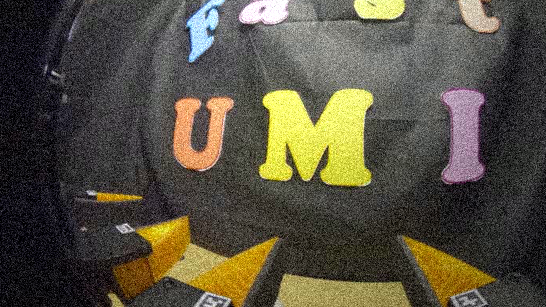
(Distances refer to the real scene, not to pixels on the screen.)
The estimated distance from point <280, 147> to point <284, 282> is 53 centimeters.
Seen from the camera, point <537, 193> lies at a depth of 48 centimeters.
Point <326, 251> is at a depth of 74 centimeters.
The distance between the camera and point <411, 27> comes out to 69 centimeters.
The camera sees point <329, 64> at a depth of 80 centimeters.
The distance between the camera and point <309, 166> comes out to 80 centimeters.
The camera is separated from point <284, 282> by 72 centimeters.
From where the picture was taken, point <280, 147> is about 85 centimeters away.
